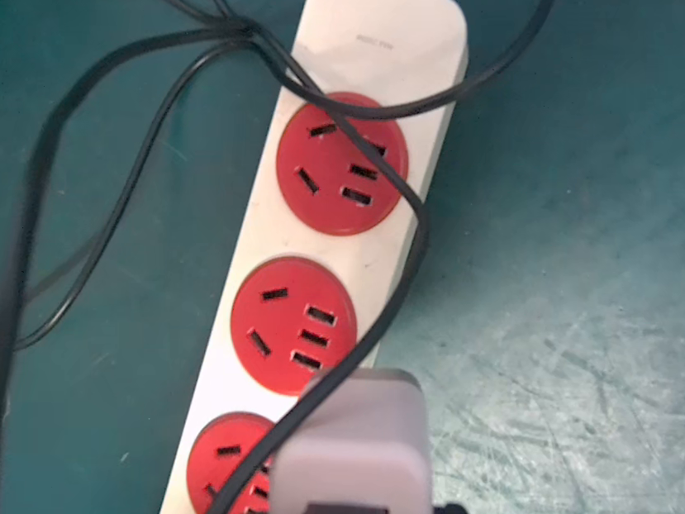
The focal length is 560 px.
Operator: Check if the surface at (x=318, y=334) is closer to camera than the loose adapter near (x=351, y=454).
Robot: No
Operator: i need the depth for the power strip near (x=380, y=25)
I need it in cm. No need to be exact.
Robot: Maybe 15 cm.
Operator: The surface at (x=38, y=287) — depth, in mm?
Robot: Around 213 mm.
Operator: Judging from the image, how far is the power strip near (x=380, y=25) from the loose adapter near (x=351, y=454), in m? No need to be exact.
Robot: Around 0.11 m, point to point.
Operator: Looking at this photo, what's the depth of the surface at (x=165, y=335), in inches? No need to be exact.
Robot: I'd estimate 8 in.
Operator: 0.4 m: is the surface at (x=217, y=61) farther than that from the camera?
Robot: No
